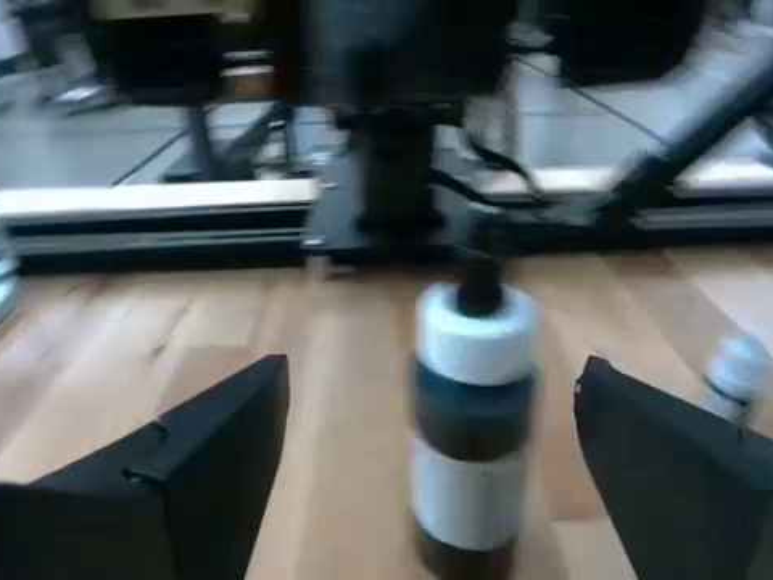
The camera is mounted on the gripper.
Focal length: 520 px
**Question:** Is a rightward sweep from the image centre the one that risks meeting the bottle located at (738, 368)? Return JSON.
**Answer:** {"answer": "yes"}

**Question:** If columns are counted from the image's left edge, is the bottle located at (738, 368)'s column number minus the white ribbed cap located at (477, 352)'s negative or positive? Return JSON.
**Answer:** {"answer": "positive"}

